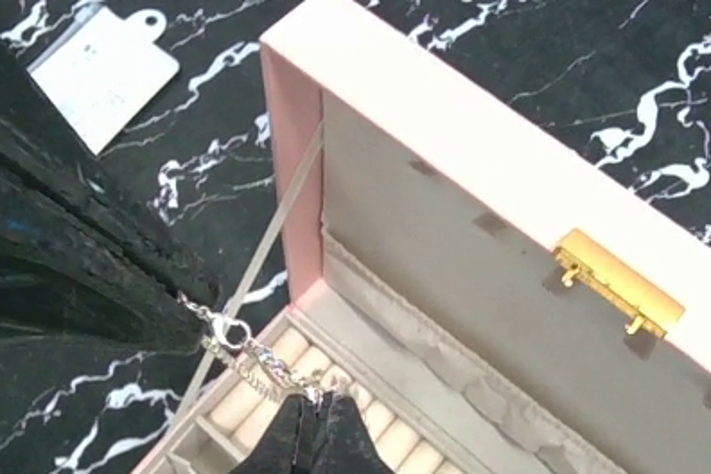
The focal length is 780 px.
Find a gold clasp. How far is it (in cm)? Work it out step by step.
Location: (593, 268)
Endpoints: (556, 245), (669, 329)
Apparent size = sqrt((669 - 556)^2 + (329 - 245)^2) = 141 px
True size: about 3.1 cm
Depth = focal length * true size / apparent size = 780 * 3.1 / 141 = 17.1 cm
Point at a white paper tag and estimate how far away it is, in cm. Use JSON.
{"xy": [106, 69], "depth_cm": 49.3}
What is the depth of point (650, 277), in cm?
18.1
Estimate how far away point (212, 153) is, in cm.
47.7
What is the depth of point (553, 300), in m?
0.227
